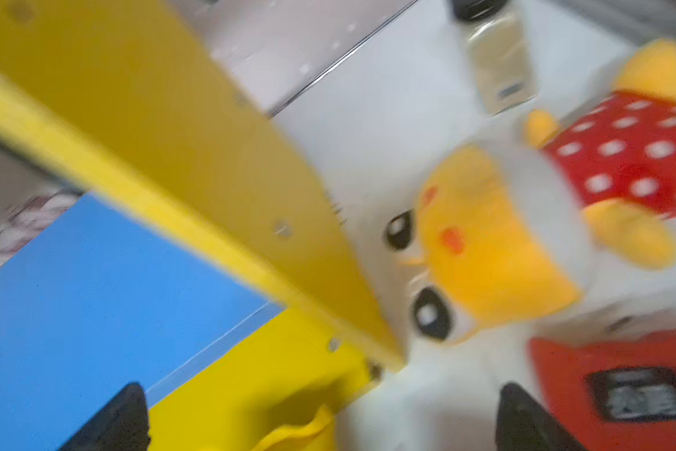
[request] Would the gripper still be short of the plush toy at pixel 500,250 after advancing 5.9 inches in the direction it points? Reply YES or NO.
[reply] NO
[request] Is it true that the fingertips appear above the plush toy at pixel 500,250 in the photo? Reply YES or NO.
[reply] NO
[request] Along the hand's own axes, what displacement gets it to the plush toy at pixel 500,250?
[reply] 3.7 inches right / 1.4 inches down / 4.0 inches forward
